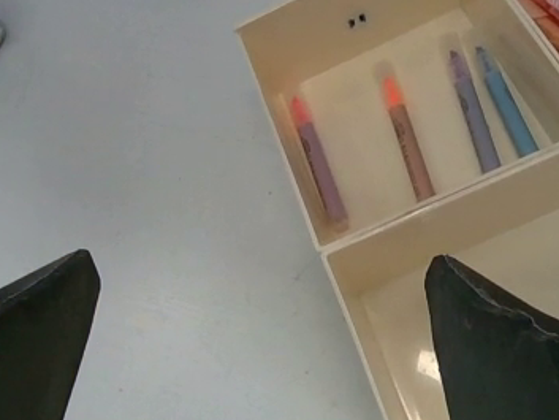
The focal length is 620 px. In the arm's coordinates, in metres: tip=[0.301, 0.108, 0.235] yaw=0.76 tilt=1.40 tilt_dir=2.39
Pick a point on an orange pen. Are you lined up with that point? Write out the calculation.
Orange pen: at (390, 87)
Spot straight below the gripper: (384, 395)
Gap right in the image ≈ 0.009 m
Gap up in the image ≈ 0.204 m
Image right, in the arm's axes = (cos(yaw), sin(yaw)) = (cos(0.76), sin(0.76)) = (0.725, 0.689)
Image up, in the arm's axes = (-sin(yaw), cos(yaw)) = (-0.689, 0.725)
Move = gap right × image right + gap up × image up = 0.009 × (0.725, 0.689) + 0.204 × (-0.689, 0.725) = (-0.134, 0.154) m
New position = tip + move = (0.301, 0.108) + (-0.134, 0.154) = (0.167, 0.262) m
Distance to move = √((-0.134)² + 0.154²) = 0.204 m
Lined up (within 0.02 m)? 0.204 ≥ 0.02, so no
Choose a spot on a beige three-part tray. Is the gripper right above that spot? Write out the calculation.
Beige three-part tray: at (545, 222)
Spot straight below the gripper: (384, 395)
Gap right in the image ≈ 0.087 m
Gap up in the image ≈ 0.099 m
Image right, in the arm's axes = (cos(yaw), sin(yaw)) = (cos(0.76), sin(0.76)) = (0.725, 0.689)
Image up, in the arm's axes = (-sin(yaw), cos(yaw)) = (-0.689, 0.725)
Move = gap right × image right + gap up × image up = 0.087 × (0.725, 0.689) + 0.099 × (-0.689, 0.725) = (-0.005, 0.132) m
New position = tip + move = (0.301, 0.108) + (-0.005, 0.132) = (0.296, 0.240) m
Distance to move = √((-0.005)² + 0.132²) = 0.132 m
Lined up (within 0.02 m)? 0.132 ≥ 0.02, so no
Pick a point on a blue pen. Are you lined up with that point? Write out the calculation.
Blue pen: at (502, 99)
Spot straight below the gripper: (384, 395)
Gap right in the image ≈ 0.076 m
Gap up in the image ≈ 0.179 m
Image right, in the arm's axes = (cos(yaw), sin(yaw)) = (cos(0.76), sin(0.76)) = (0.725, 0.689)
Image up, in the arm's axes = (-sin(yaw), cos(yaw)) = (-0.689, 0.725)
Move = gap right × image right + gap up × image up = 0.076 × (0.725, 0.689) + 0.179 × (-0.689, 0.725) = (-0.068, 0.182) m
New position = tip + move = (0.301, 0.108) + (-0.068, 0.182) = (0.233, 0.290) m
Distance to move = √((-0.068)² + 0.182²) = 0.194 m
Lined up (within 0.02 m)? 0.194 ≥ 0.02, so no
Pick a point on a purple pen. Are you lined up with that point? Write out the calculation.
Purple pen: at (482, 138)
Spot straight below the gripper: (384, 395)
Gap right in the image ≈ 0.060 m
Gap up in the image ≈ 0.154 m
Image right, in the arm's axes = (cos(yaw), sin(yaw)) = (cos(0.76), sin(0.76)) = (0.725, 0.689)
Image up, in the arm's axes = (-sin(yaw), cos(yaw)) = (-0.689, 0.725)
Move = gap right × image right + gap up × image up = 0.060 × (0.725, 0.689) + 0.154 × (-0.689, 0.725) = (-0.063, 0.153) m
New position = tip + move = (0.301, 0.108) + (-0.063, 0.153) = (0.238, 0.261) m
Distance to move = √((-0.063)² + 0.153²) = 0.165 m
Lined up (within 0.02 m)? 0.165 ≥ 0.02, so no
